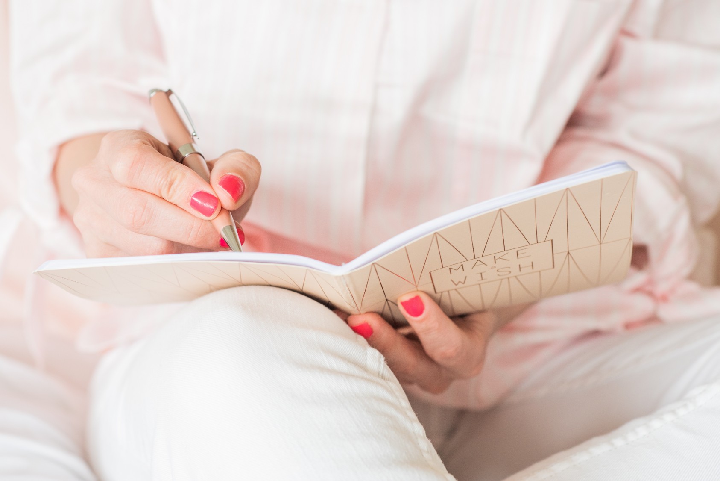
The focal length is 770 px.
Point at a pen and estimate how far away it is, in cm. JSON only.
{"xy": [188, 154], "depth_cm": 35.3}
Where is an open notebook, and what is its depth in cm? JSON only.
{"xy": [416, 257], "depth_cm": 31.9}
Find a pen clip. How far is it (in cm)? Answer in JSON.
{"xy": [185, 112], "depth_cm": 36.8}
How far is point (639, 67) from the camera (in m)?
0.470
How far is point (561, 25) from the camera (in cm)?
43.0
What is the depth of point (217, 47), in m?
0.447
